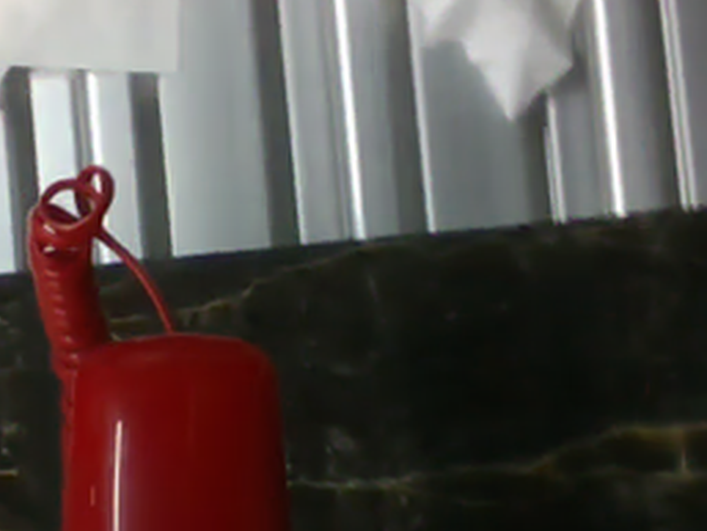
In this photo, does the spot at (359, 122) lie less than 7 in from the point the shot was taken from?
no
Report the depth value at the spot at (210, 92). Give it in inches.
Estimated at 15.2 in.
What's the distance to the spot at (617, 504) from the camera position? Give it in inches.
Estimated at 15.1 in.
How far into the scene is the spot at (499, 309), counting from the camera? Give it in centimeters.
Estimated at 38.7 cm.
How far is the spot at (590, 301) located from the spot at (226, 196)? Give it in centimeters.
Best guess: 11.5 cm.
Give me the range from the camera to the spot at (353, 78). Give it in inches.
The depth is 15.4 in.
